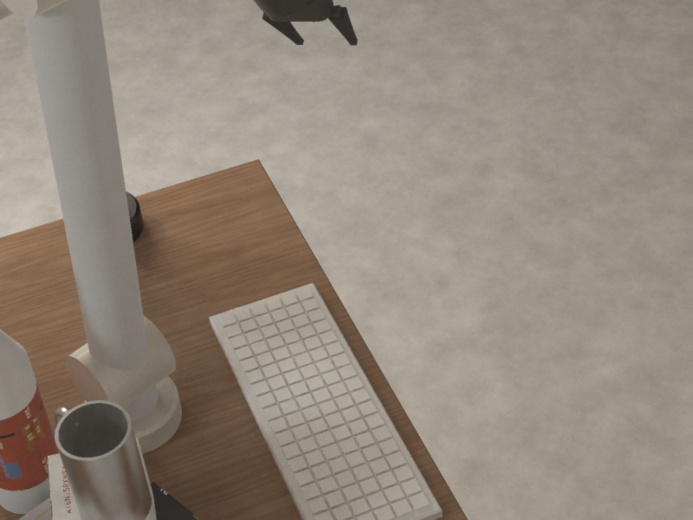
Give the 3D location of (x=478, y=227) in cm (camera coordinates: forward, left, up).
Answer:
(256.9, -25.2, 6.2)

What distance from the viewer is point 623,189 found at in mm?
2622

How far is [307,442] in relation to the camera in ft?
4.651

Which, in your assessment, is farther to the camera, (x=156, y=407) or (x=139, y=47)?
(x=139, y=47)

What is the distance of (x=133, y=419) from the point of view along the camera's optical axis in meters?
1.429

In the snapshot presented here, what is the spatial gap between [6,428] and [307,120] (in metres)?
1.623

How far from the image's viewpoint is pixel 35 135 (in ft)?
9.368

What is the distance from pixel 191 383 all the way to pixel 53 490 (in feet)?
0.965

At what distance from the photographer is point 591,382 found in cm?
227.6

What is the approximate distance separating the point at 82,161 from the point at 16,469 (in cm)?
36.6

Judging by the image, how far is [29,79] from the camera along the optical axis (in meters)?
3.004

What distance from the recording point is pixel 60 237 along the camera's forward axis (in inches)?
66.85

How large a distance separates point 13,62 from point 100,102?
204.3 cm

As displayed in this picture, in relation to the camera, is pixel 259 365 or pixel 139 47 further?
pixel 139 47

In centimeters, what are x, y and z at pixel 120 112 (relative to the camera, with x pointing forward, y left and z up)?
(289.6, 48.4, 31.7)

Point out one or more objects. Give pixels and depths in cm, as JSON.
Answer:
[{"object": "mug", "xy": [109, 473], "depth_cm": 114.3}]

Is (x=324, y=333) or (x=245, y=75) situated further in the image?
(x=245, y=75)

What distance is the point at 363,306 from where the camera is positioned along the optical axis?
2437 mm
